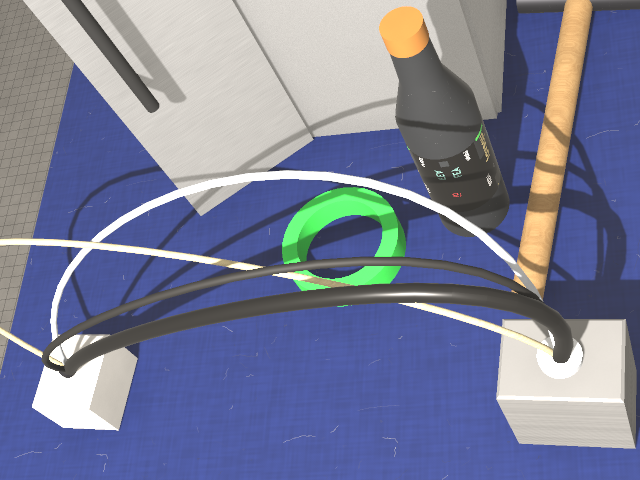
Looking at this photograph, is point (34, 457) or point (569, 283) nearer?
point (569, 283)

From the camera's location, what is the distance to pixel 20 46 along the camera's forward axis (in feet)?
7.80

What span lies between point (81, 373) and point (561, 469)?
390mm

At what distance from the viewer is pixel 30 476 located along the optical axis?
0.87m

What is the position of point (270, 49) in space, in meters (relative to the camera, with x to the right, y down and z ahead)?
(-0.041, -0.159, 0.855)

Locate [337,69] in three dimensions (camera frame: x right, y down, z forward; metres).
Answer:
(0.015, -0.145, 0.867)

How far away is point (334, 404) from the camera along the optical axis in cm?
81.2

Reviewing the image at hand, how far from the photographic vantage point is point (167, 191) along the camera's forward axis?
0.99 meters

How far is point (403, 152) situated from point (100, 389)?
33.3 centimetres

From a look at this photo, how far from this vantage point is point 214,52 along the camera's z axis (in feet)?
2.71

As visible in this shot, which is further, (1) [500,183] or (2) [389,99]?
(2) [389,99]

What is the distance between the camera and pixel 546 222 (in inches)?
31.63

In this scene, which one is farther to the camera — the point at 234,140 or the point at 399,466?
the point at 234,140

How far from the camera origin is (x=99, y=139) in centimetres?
105.4

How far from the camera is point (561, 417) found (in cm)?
68.4

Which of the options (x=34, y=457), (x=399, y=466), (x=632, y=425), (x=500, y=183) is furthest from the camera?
(x=34, y=457)

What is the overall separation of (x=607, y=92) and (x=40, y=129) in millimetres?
1588

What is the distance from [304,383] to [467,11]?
1.058ft

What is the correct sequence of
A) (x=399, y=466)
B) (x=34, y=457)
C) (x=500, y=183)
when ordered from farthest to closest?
1. (x=34, y=457)
2. (x=500, y=183)
3. (x=399, y=466)

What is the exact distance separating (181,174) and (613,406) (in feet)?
1.41

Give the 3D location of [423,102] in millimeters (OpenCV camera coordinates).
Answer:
(72, -96, 716)

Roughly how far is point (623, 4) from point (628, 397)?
0.39 m

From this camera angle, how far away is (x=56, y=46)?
91.90 inches
